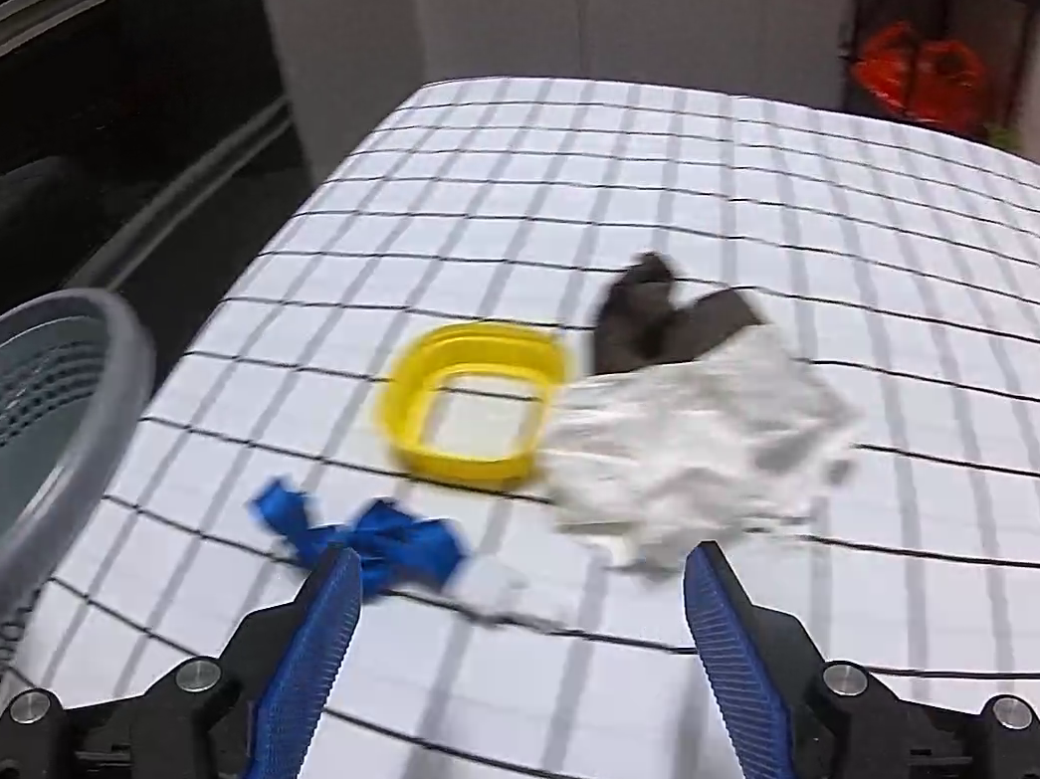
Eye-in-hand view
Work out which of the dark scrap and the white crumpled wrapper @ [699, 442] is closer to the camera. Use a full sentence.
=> Comparing the dark scrap with the white crumpled wrapper @ [699, 442], the nearer to the camera is the white crumpled wrapper.
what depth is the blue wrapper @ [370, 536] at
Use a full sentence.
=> Along the camera's viewing axis, the blue wrapper @ [370, 536] is 205 mm out.
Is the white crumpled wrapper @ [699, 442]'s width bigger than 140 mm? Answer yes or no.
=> No
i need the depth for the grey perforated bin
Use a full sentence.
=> The distance between the lens and the grey perforated bin is 352 mm.
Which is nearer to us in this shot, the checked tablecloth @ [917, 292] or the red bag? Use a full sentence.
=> Checking the checked tablecloth against the red bag, the one with less depth is the checked tablecloth.
